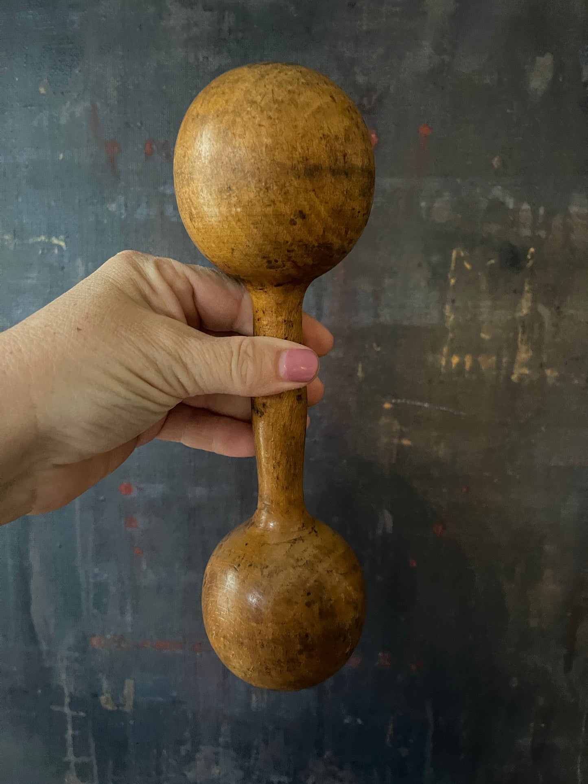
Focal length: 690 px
bigger (the antique wooden dumbbell or the turned wooden handle):
The antique wooden dumbbell.
the upper wooden ball seen at (274, 172) distance from lens:
251 millimetres.
object width the turned wooden handle:
23 millimetres.
the turned wooden handle camera range:
300 millimetres.
